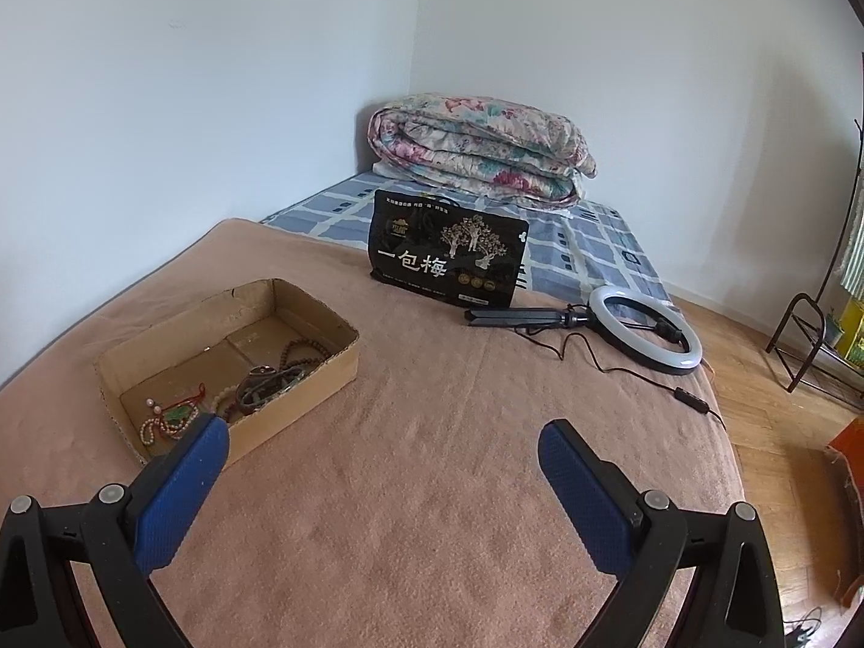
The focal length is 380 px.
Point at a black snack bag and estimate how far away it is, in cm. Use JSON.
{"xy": [436, 248], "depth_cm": 55.1}
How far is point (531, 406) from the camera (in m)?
0.408
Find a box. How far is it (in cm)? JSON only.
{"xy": [243, 327], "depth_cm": 46.9}
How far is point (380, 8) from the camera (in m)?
1.009
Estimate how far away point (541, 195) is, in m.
1.089
